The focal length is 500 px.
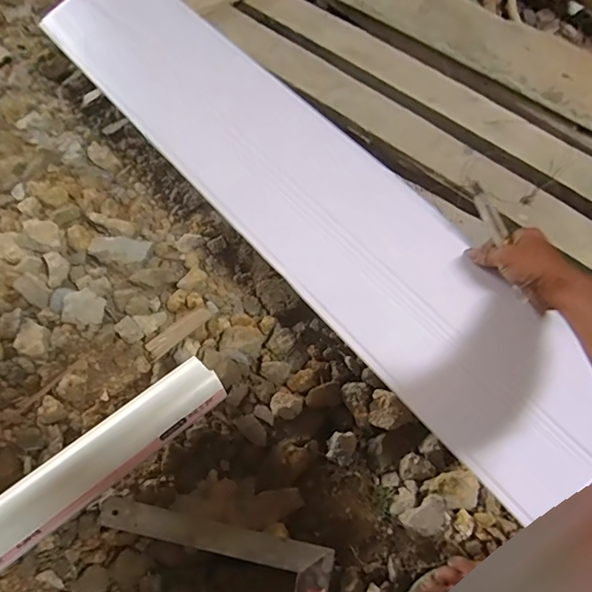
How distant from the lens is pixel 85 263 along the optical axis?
90.2cm

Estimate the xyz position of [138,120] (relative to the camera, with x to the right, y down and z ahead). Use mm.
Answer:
(-260, -287, 877)

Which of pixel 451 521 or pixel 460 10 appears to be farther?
pixel 460 10

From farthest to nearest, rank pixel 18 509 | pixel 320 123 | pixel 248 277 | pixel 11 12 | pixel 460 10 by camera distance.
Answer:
pixel 11 12
pixel 460 10
pixel 248 277
pixel 320 123
pixel 18 509

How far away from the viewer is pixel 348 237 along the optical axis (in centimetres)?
70.2

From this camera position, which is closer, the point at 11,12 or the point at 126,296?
the point at 126,296

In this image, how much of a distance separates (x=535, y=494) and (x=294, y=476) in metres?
0.31

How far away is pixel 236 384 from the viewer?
30.13 inches

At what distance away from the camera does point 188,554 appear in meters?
0.64

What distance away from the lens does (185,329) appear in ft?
2.63

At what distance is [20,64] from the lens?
1.22 meters

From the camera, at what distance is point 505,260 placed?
59.1 centimetres

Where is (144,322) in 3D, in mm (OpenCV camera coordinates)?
(-240, 45, 803)

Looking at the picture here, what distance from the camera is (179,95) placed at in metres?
0.88

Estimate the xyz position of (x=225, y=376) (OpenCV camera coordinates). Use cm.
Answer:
(-10.8, 12.7, 76.6)

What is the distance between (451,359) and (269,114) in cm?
47.6

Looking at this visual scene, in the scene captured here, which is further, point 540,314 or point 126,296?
point 126,296

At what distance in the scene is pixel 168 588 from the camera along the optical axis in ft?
1.96

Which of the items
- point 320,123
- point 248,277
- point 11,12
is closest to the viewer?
point 320,123

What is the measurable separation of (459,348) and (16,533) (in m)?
0.58

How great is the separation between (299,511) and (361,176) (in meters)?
0.48

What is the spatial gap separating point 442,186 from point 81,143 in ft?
2.36

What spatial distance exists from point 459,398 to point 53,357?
2.059 feet
